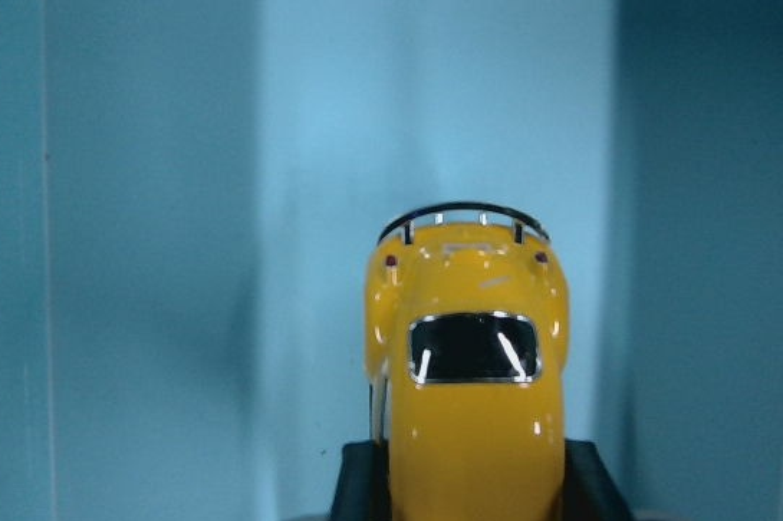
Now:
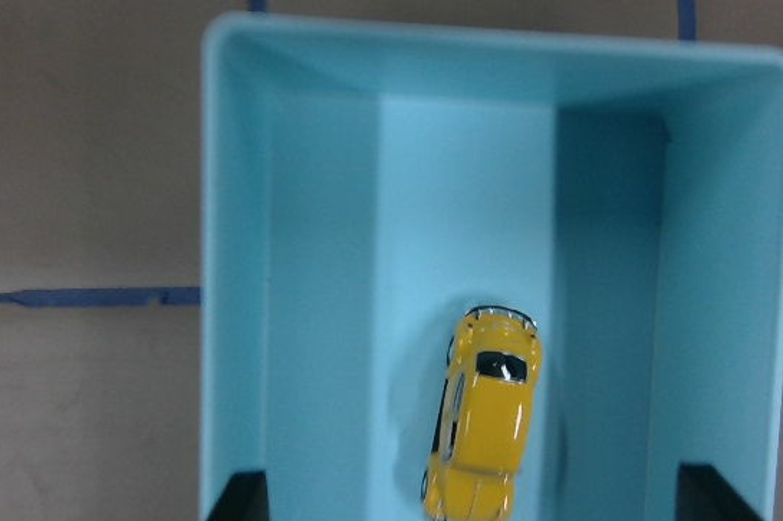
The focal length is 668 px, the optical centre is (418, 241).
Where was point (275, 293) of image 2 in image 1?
[59, 183]
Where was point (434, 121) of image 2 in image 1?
out of view
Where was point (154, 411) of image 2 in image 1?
out of view
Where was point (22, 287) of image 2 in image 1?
out of view
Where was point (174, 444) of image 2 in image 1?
out of view
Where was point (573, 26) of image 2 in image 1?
out of view
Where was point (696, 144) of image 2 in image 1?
out of view
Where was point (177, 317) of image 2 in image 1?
out of view
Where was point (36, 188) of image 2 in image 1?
out of view
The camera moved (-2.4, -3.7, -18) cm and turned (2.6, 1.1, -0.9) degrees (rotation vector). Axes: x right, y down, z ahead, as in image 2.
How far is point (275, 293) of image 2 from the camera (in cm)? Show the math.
In image 1: (59, 183)
Lens distortion: small
With the camera's turn undone = (59, 183) rotated by (-2.6, -1.1, 0.9) degrees = (44, 207)
Shift in x = 44 - 275 = -231 px
Pixels from centre = 44 - 418 = -374 px
Depth = (focal length · move right - pixels from centre · move ahead) / shift = (668 · (-2.4) - (-374) · (-18)) / (-231) = (-1603.2 - 6732) / (-231) = -8335.2 / (-231) = 36.1 cm
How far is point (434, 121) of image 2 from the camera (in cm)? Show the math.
In image 1: out of view, so can't triangulate
Depth ≈ 36.3 cm
